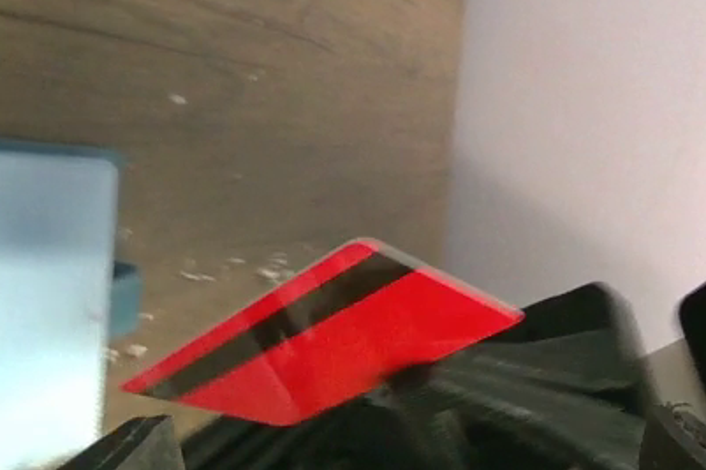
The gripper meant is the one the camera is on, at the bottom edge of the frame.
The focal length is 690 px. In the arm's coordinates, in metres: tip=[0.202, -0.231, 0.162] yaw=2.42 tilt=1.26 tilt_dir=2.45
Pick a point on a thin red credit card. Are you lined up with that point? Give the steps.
Thin red credit card: at (367, 314)
Where the gripper would land if it went straight down: left of the image
Gap right in the image ≈ 0.047 m
Gap up in the image ≈ -0.011 m
Image right, in the arm's axes = (cos(yaw), sin(yaw)) = (cos(2.42), sin(2.42)) = (-0.751, 0.661)
Image up, in the arm's axes = (-sin(yaw), cos(yaw)) = (-0.661, -0.751)
Move = gap right × image right + gap up × image up = 0.047 × (-0.751, 0.661) + (-0.011) × (-0.661, -0.751) = (-0.028, 0.039) m
Goal = tip + move = (0.202, -0.231) + (-0.028, 0.039) = (0.174, -0.192) m
Distance to move = √((-0.028)² + 0.039²) = 0.048 m
Lined up (within 0.02 m)? 0.048 ≥ 0.02, so no
